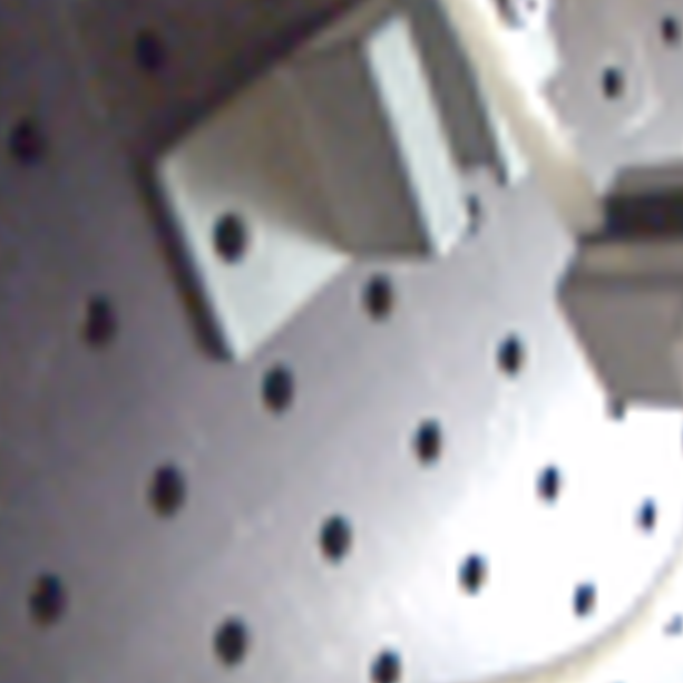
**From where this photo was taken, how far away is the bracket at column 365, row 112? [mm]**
roughly 161 millimeters

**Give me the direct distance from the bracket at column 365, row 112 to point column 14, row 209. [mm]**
roughly 57 millimeters

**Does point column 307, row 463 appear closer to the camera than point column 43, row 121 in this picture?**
no

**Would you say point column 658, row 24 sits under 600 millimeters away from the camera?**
yes

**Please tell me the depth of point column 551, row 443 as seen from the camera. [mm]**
roughly 219 millimeters

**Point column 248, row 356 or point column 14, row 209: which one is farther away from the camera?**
point column 248, row 356

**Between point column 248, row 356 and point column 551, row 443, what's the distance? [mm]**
roughly 76 millimeters

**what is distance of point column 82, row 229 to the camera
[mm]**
roughly 160 millimeters

